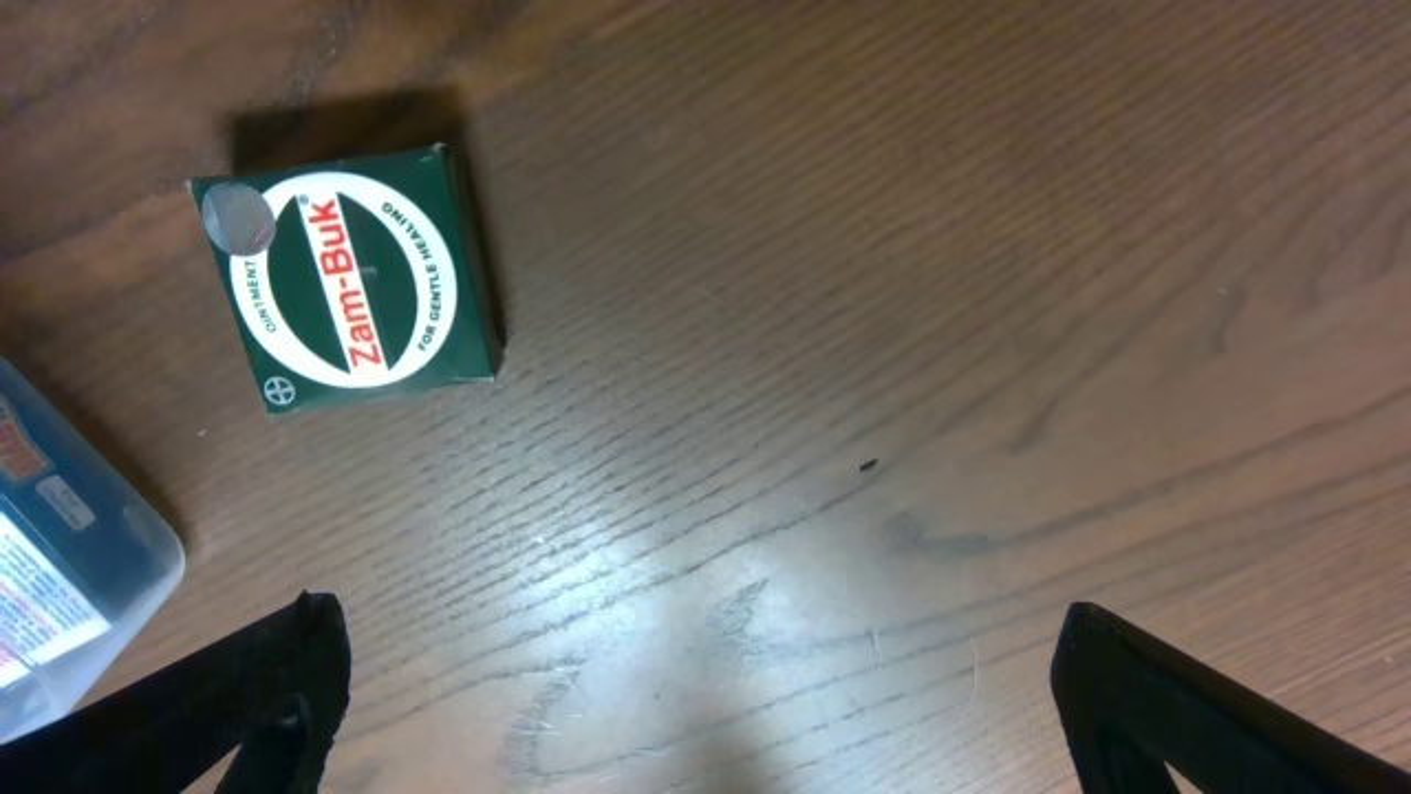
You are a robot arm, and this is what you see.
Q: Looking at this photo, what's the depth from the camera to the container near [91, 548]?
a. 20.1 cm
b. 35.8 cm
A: a
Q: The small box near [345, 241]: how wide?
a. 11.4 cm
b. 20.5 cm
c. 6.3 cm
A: c
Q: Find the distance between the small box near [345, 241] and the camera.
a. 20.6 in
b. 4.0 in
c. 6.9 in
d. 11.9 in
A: c
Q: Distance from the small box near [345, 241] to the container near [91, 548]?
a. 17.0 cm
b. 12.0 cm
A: b
